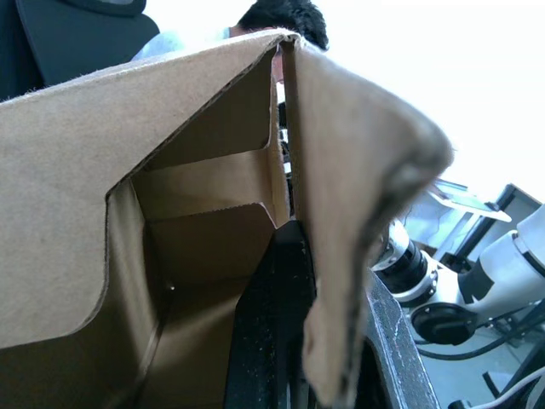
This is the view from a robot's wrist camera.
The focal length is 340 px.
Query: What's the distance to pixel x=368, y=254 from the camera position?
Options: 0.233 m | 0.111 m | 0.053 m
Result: 0.053 m
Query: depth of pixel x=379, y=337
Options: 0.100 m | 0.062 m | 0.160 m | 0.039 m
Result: 0.062 m
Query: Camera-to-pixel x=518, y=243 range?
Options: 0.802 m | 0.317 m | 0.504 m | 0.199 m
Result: 0.317 m
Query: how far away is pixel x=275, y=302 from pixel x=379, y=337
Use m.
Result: 0.021 m
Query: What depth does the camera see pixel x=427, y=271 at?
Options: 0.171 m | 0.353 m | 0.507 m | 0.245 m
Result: 0.353 m
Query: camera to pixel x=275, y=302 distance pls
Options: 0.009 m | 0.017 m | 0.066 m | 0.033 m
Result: 0.066 m
